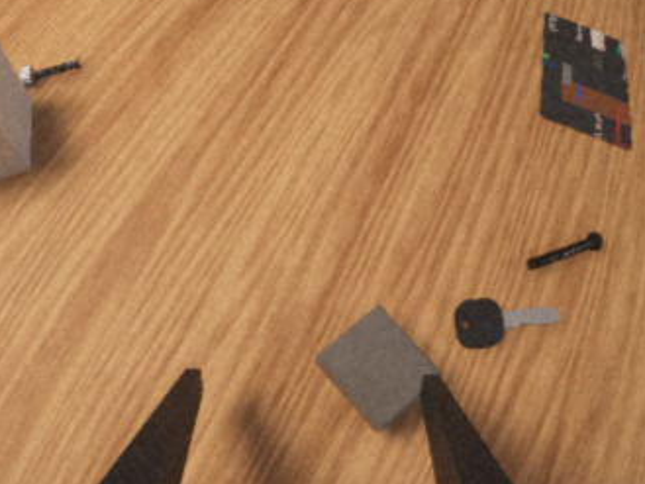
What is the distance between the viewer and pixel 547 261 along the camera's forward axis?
199 mm

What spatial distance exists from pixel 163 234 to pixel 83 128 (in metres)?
0.071

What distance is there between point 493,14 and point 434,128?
96mm

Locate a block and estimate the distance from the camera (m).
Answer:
[377,367], 0.169 m

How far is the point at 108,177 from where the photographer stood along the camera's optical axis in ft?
0.692

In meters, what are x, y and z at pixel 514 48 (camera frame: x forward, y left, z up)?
(0.254, -0.104, 0.104)

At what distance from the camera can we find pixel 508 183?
0.719 ft

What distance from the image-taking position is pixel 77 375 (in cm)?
17.7

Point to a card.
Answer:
[585, 81]

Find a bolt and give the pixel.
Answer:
[567,251]

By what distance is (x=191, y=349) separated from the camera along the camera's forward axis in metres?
0.184

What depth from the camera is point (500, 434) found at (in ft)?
0.578

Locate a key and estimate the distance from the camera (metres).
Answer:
(495, 322), 0.190 metres

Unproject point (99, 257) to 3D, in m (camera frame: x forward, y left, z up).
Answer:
(0.196, 0.090, -0.006)

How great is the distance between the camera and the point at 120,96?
0.228m

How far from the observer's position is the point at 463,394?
18.2 centimetres
